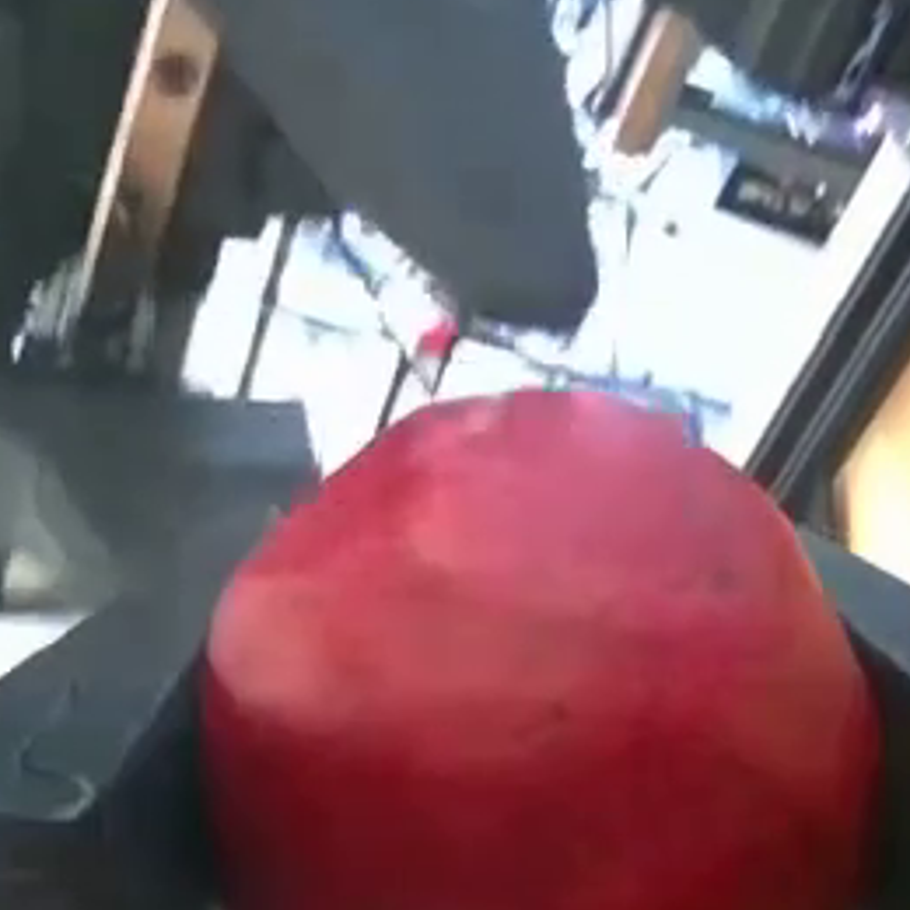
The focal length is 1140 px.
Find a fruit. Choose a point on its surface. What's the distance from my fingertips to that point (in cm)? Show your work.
Where the fingertips would meet: at (515, 559), depth: about 11.0 cm
Fruit: at (537, 719), depth: about 6.5 cm
Forward = object depth - fingertip depth = 6.5 - 11.0 = -4.5 cm
Right of the fingertips: about -0.3 cm
Down from the fingertips: about 0.2 cm
Straight-line distance = sqrt(forward^2 + right^2 + down^2) = sqrt((-4.5)^2 + (-0.3)^2 + 0.2^2) = 4.5 cm
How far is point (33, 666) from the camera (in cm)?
7.1
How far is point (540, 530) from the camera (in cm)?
7.1
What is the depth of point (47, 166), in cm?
15.1
